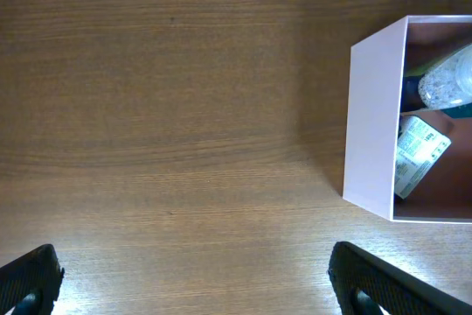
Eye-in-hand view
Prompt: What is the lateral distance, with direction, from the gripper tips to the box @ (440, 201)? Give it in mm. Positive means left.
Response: -307

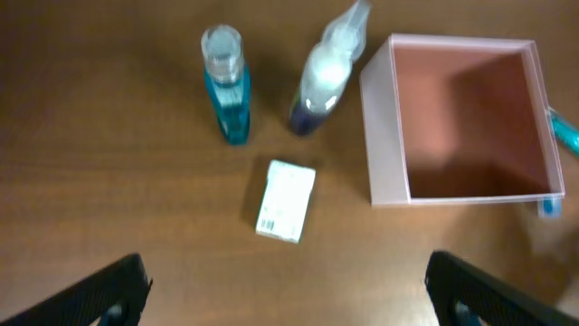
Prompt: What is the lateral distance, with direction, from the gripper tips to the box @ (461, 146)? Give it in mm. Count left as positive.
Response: -249

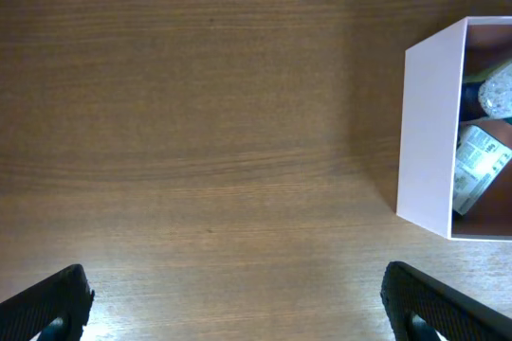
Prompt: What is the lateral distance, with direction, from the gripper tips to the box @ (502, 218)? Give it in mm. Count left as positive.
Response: -305

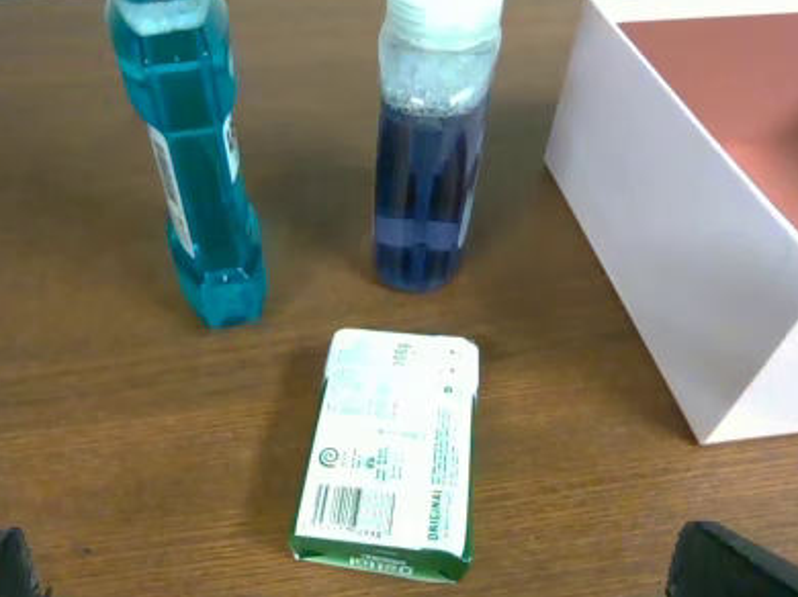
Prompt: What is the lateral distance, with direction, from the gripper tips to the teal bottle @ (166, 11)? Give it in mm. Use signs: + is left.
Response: +57

